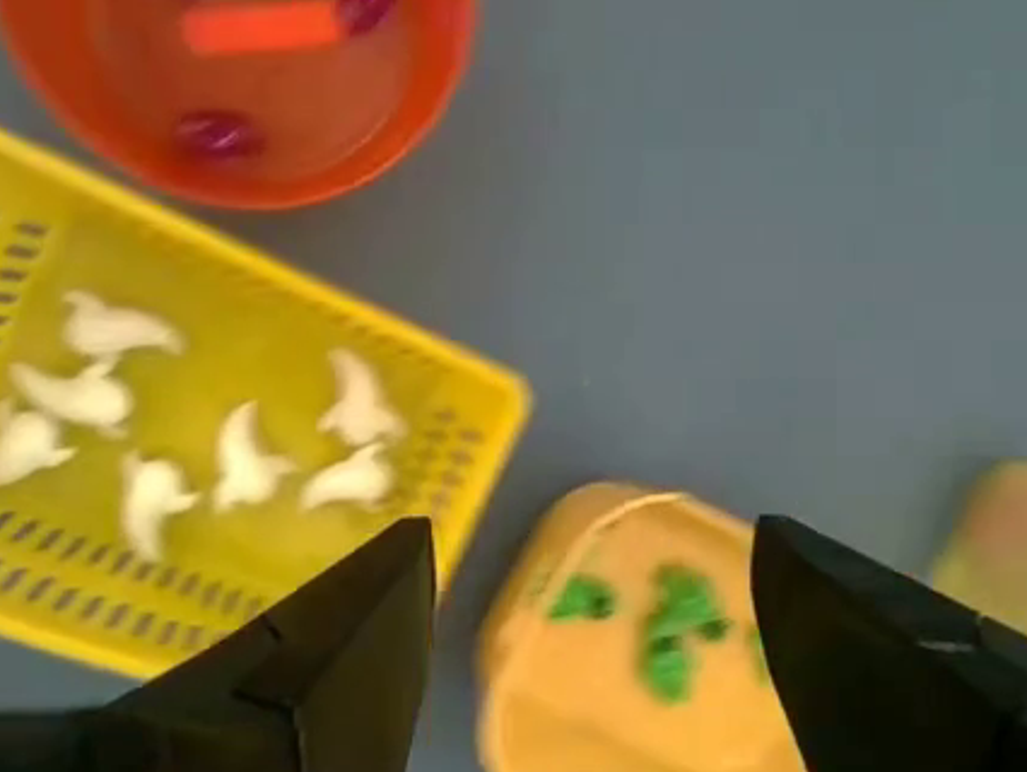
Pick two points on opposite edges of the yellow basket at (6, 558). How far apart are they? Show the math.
Actual size ≈ 11.3 cm
Opposite edges: (60, 655), (241, 247)
Size in the image = sqrt((241 - 60)^2 + (655 - 247)^2) = 446 px
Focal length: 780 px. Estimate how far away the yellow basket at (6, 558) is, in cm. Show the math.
Distance from the camera = focal length * actual size / size in the image = 780 * 11.3 / 446 = 19.8 cm
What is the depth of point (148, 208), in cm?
18.6
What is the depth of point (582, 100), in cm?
26.1
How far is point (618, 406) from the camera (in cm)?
28.1
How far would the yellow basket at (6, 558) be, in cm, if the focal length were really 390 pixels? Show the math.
Distance from the camera = focal length * actual size / size in the image = 390 * 11.3 / 446 = 9.9 cm
